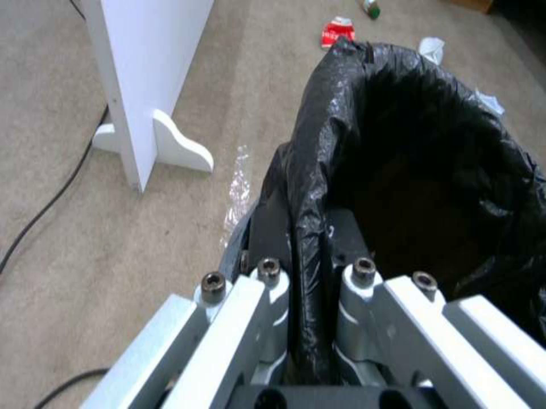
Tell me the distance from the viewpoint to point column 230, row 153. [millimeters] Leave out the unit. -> 736
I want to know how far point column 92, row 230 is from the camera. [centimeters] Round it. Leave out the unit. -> 56
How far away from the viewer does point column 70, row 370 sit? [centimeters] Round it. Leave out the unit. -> 44
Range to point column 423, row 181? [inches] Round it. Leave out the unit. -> 7
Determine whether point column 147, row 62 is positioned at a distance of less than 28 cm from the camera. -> no
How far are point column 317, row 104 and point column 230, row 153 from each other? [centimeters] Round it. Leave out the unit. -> 64
